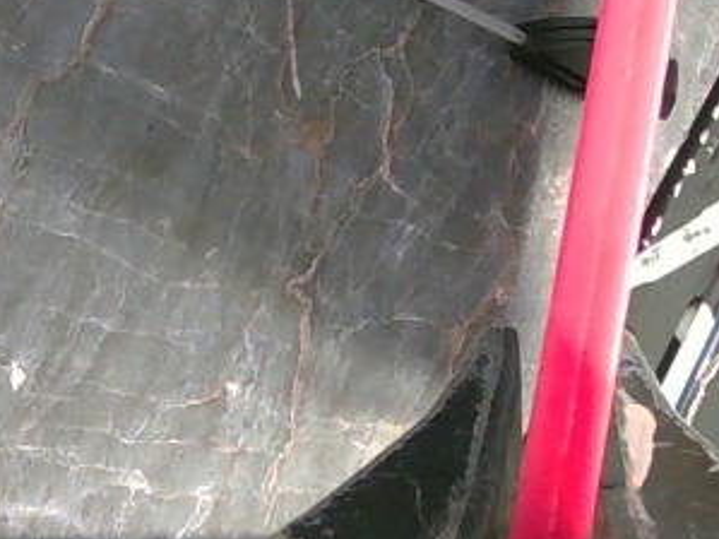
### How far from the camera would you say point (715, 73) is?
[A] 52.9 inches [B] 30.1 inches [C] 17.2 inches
C

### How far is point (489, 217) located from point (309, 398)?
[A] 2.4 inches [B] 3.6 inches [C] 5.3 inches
B

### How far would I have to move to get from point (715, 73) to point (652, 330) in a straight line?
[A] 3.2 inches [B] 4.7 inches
B

